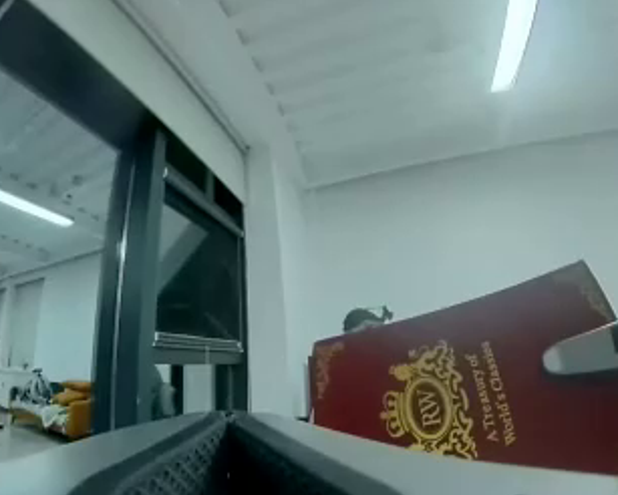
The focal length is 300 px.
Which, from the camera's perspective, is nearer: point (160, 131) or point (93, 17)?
point (93, 17)

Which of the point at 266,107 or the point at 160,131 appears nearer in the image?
the point at 160,131

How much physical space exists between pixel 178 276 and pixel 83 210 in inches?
114.61

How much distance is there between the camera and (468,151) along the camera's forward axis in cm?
294.4

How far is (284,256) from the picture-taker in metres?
2.08

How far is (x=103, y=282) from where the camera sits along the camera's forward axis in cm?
104.3

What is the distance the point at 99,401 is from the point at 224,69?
72.85 inches

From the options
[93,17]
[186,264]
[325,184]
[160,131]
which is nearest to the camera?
[93,17]

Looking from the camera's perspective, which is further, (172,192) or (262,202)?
(262,202)

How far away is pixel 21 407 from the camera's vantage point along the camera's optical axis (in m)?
2.65

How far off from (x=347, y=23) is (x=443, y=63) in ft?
2.79

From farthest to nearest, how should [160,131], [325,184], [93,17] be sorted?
1. [325,184]
2. [160,131]
3. [93,17]

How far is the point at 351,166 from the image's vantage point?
10.263 feet

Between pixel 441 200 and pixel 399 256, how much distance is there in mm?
693

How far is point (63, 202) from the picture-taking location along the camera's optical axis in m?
2.90

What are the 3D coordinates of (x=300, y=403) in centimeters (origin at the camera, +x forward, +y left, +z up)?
(187.4, 1.5, -101.3)

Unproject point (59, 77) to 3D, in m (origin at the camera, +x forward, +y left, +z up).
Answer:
(0.912, 0.991, 0.758)

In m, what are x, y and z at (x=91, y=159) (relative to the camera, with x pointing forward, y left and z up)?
(2.426, 2.064, 0.911)

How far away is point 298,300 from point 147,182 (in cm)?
138.6

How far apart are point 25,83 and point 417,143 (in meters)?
3.16

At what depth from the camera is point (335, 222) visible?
3113 mm

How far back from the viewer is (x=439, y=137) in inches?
118.57

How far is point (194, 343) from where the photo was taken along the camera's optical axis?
1.31 meters
